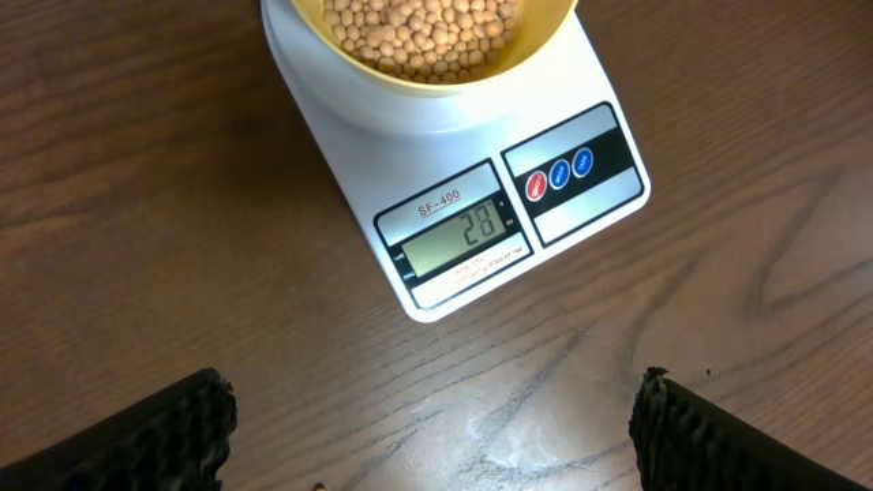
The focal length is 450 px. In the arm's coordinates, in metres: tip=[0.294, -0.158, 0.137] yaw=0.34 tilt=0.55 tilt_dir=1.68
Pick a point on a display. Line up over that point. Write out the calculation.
Display: at (474, 227)
Going straight down, the gripper lands at: (400, 327)
Offset right in the image ≈ 0.036 m
Offset up in the image ≈ 0.053 m
Image right, in the arm's axes = (cos(yaw), sin(yaw)) = (cos(0.34), sin(0.34)) = (0.943, 0.333)
Image up, in the arm's axes = (-sin(yaw), cos(yaw)) = (-0.333, 0.943)
Move = offset right × image right + offset up × image up = 0.036 × (0.943, 0.333) + 0.053 × (-0.333, 0.943) = (0.016, 0.062) m
Target = tip + move = (0.294, -0.158) + (0.016, 0.062) = (0.310, -0.096) m
Length of the move = √(0.016² + 0.062²) = 0.064 m
Already lined up (within 0.02 m)? 0.064 ≥ 0.02, so no
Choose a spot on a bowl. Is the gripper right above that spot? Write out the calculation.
Bowl: at (538, 34)
Going straight down, the gripper lands at: (400, 327)
Offset right in the image ≈ 0.050 m
Offset up in the image ≈ 0.126 m
Image right, in the arm's axes = (cos(yaw), sin(yaw)) = (cos(0.34), sin(0.34)) = (0.943, 0.333)
Image up, in the arm's axes = (-sin(yaw), cos(yaw)) = (-0.333, 0.943)
Move = offset right × image right + offset up × image up = 0.050 × (0.943, 0.333) + 0.126 × (-0.333, 0.943) = (0.005, 0.135) m
Target = tip + move = (0.294, -0.158) + (0.005, 0.135) = (0.299, -0.023) m
Length of the move = √(0.005² + 0.135²) = 0.135 m
Lined up (within 0.02 m)? 0.135 ≥ 0.02, so no
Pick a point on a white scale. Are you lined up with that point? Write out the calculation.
White scale: at (486, 175)
Going straight down, the gripper lands at: (400, 327)
Offset right in the image ≈ 0.041 m
Offset up in the image ≈ 0.079 m
Image right, in the arm's axes = (cos(yaw), sin(yaw)) = (cos(0.34), sin(0.34)) = (0.943, 0.333)
Image up, in the arm's axes = (-sin(yaw), cos(yaw)) = (-0.333, 0.943)
Move = offset right × image right + offset up × image up = 0.041 × (0.943, 0.333) + 0.079 × (-0.333, 0.943) = (0.012, 0.088) m
Target = tip + move = (0.294, -0.158) + (0.012, 0.088) = (0.306, -0.070) m
Length of the move = √(0.012² + 0.088²) = 0.089 m
Lined up (within 0.02 m)? 0.089 ≥ 0.02, so no
